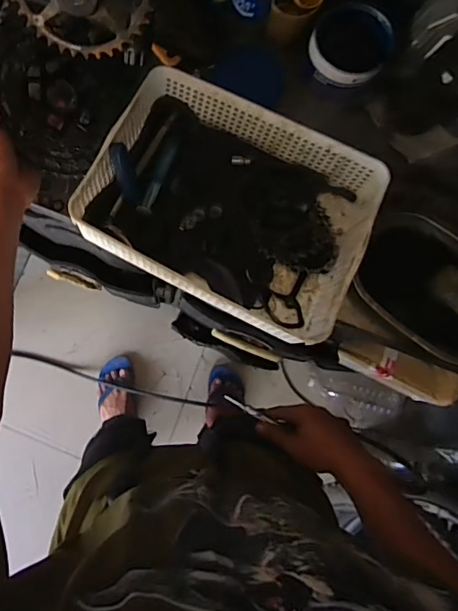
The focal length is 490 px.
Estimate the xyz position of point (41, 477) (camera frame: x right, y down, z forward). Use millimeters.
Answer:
(-535, 468, 1373)

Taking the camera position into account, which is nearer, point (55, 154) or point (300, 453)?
point (55, 154)

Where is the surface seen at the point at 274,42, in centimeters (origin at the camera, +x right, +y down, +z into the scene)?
(6.2, -37.7, 66.0)

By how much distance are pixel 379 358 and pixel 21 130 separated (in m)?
0.854

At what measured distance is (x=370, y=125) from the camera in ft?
2.334

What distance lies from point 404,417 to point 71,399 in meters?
0.928

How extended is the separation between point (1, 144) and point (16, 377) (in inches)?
40.64

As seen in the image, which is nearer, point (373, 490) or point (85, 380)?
point (373, 490)

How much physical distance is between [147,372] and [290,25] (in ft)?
3.406

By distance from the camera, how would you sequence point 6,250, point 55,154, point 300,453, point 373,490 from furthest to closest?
point 300,453 → point 373,490 → point 55,154 → point 6,250

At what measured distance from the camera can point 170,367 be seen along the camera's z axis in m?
1.455

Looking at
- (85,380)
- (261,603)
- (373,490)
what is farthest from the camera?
(85,380)

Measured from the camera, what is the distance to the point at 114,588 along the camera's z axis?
272mm

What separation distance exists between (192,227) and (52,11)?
303mm

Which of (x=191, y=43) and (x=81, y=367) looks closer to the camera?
(x=191, y=43)

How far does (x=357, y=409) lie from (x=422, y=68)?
42.58 inches

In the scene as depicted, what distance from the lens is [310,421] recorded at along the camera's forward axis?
0.680 metres

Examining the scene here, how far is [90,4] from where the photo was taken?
0.392 m

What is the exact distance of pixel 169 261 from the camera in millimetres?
611

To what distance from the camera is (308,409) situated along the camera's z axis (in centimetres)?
69.4

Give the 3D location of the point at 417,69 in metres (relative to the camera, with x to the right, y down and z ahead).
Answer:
(0.240, -0.312, 0.636)

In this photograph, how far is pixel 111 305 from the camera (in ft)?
4.704

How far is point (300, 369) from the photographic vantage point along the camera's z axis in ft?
4.914
